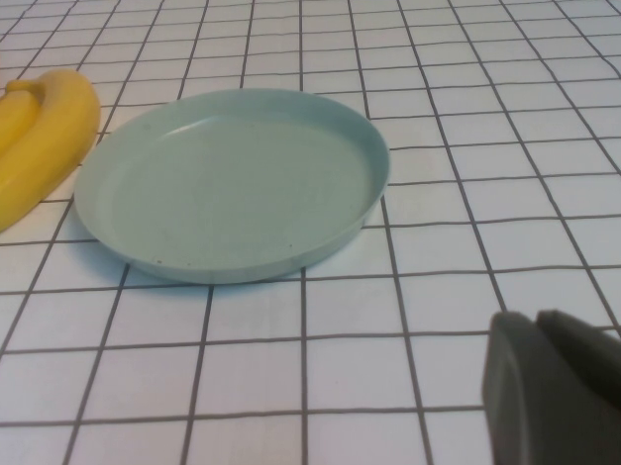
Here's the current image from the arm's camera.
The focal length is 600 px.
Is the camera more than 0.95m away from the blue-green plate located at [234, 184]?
no
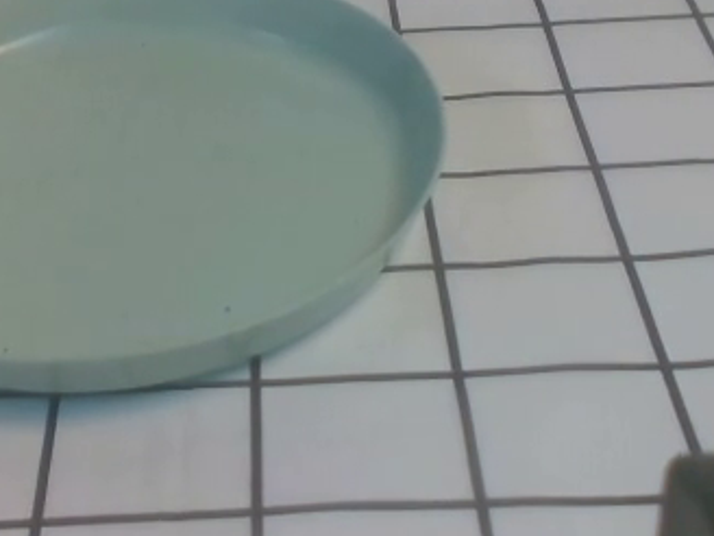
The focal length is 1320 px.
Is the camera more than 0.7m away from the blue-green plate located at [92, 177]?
no
